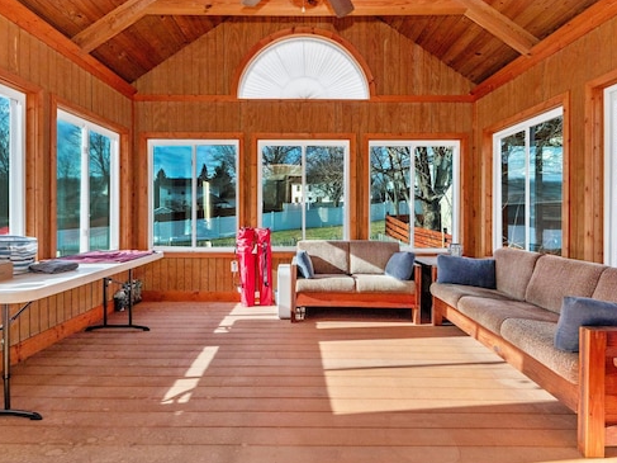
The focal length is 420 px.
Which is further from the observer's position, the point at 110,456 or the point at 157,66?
the point at 157,66

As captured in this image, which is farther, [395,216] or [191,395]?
[395,216]

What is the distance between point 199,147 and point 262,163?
953 millimetres

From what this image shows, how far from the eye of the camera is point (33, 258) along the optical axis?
3227 mm

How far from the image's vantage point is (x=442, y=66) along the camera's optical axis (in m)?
6.08

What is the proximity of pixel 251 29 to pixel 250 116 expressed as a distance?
4.16 ft

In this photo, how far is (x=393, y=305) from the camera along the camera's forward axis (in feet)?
15.9

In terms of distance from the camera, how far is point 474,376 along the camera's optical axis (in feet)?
10.9

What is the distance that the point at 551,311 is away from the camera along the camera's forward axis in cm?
358

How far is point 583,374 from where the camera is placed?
7.50 feet

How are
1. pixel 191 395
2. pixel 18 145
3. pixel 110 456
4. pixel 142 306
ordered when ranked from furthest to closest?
1. pixel 142 306
2. pixel 18 145
3. pixel 191 395
4. pixel 110 456

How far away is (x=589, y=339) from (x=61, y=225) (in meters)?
4.55

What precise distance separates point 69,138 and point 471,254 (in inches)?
214

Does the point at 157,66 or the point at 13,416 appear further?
the point at 157,66

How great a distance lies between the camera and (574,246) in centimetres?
412

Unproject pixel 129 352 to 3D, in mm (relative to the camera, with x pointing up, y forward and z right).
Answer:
(-1087, 3776, -1623)

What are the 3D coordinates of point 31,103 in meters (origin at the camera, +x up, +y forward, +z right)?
(1.17, 3.69, -2.54)

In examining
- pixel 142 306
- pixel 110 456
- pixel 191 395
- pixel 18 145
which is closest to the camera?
pixel 110 456

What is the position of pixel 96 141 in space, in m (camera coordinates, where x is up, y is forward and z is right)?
(1.13, 5.11, -2.65)

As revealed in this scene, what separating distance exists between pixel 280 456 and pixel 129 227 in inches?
176

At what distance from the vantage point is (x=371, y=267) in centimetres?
552

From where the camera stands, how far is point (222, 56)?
597cm

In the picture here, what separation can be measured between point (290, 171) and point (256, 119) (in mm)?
892
